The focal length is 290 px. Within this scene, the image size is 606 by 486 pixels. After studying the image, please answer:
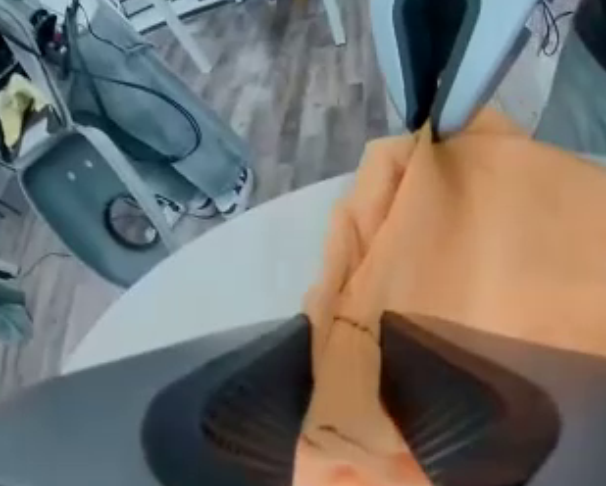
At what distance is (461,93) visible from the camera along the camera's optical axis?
0.386ft

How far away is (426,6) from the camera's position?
0.395 feet

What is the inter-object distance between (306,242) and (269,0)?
2354mm

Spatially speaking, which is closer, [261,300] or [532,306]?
[532,306]

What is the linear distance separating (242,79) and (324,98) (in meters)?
0.575

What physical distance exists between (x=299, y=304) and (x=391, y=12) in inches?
8.35

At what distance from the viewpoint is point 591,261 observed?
0.156 metres

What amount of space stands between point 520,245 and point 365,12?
1862mm

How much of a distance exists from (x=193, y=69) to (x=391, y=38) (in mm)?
2033

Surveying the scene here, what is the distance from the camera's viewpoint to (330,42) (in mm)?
1392

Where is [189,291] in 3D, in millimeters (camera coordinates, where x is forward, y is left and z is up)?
(276, 105, -47)

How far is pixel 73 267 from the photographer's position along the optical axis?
149.9 cm

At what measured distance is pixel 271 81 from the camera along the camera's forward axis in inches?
55.86

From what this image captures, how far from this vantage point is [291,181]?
1181 millimetres

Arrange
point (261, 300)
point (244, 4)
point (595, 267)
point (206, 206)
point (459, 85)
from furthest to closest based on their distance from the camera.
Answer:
point (244, 4) > point (206, 206) > point (261, 300) > point (595, 267) > point (459, 85)

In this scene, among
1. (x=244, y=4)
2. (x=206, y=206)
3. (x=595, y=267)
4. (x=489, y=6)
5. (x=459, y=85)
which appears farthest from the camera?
(x=244, y=4)

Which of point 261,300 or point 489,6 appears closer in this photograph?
point 489,6

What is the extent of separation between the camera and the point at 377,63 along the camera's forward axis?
1239 millimetres

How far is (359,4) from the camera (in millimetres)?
1440

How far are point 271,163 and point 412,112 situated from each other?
1.145 metres

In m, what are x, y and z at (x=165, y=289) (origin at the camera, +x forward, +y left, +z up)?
(0.286, 0.133, -0.048)

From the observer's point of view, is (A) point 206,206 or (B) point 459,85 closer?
(B) point 459,85

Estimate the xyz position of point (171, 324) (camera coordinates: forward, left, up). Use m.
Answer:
(0.272, 0.121, -0.078)
